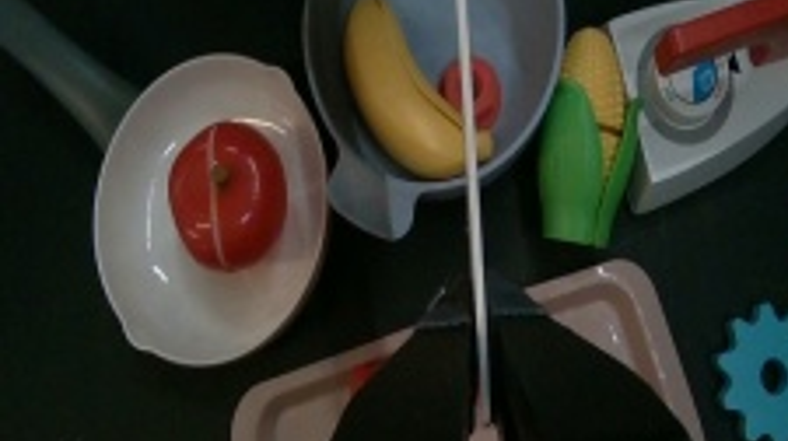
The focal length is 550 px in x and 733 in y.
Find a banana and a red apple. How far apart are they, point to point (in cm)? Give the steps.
Banana: at (397, 89), depth ≈ 27.7 cm
Red apple: at (232, 190), depth ≈ 26.0 cm
Offset across the image ≈ 8.6 cm
Depth offset = 27.7 − 26.0 = 1.7 cm
Total distance = √(offset across the image² + depth offset²) = √(8.6² + 1.7²) = 8.8 cm
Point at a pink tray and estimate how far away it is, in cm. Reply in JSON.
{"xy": [288, 421], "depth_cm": 28.6}
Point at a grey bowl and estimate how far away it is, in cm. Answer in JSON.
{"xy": [439, 1], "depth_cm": 31.2}
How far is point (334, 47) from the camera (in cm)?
28.5
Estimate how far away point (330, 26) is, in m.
0.282
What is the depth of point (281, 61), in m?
0.319
